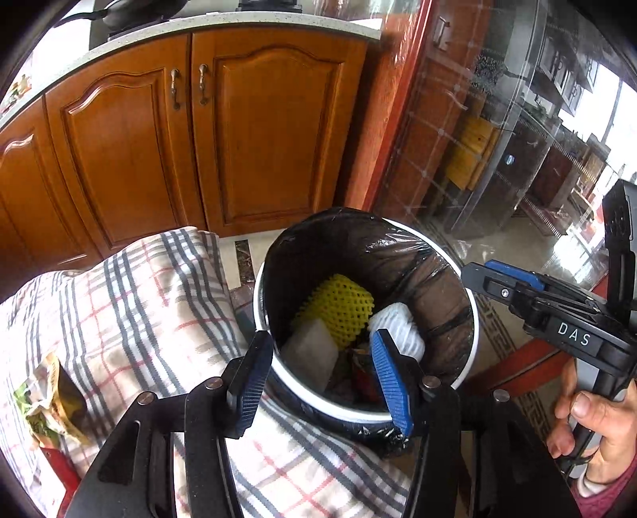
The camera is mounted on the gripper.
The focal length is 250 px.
**Relative to the camera, is the spot at (x=194, y=104) nearer than the spot at (x=236, y=408)?**
nope

**Which is at less depth: the spot at (x=388, y=358) or the spot at (x=355, y=75)? Tell me briefly.**
That's the spot at (x=388, y=358).

**Of the spot at (x=364, y=418) and the spot at (x=276, y=182), is the latter farther from the camera?**
yep

**Distance of the spot at (x=263, y=421) from the lens? Tell me briefly.**
Approximately 148 millimeters.

**How far is it from the spot at (x=388, y=358) over to the spot at (x=194, y=104)? Tell me briefly.**
Around 611 millimeters, point to point.

